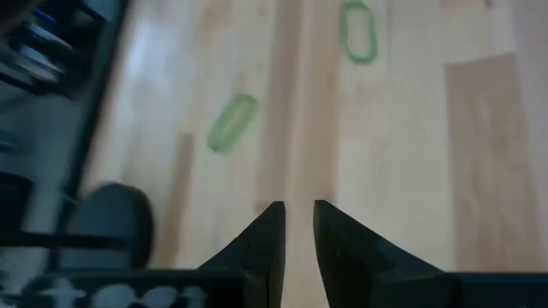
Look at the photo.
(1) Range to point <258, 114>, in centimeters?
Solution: 32.8 cm
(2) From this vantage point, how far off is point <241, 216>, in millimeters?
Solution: 300 mm
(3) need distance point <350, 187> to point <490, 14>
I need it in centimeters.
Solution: 17.7 cm
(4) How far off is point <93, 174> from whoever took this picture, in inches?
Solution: 17.9 in
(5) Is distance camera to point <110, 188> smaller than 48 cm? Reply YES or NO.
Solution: YES
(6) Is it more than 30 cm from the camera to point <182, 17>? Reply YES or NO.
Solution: YES
